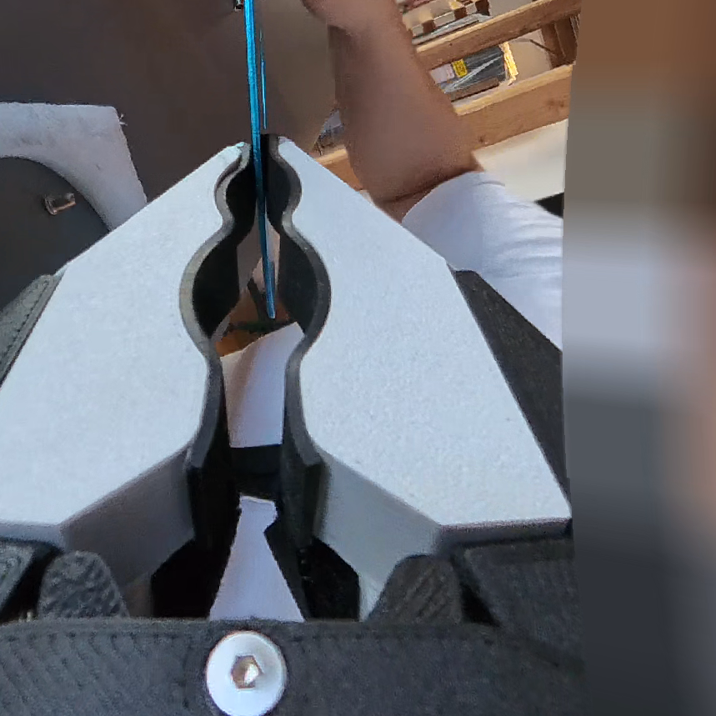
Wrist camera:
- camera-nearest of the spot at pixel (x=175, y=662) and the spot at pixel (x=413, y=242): The spot at pixel (x=175, y=662).
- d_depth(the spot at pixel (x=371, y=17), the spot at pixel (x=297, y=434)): 290 millimetres.
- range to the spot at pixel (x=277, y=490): 307 millimetres.
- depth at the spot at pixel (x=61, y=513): 67 millimetres.
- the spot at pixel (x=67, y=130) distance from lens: 196 millimetres.
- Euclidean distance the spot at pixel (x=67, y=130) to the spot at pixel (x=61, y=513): 169 millimetres.
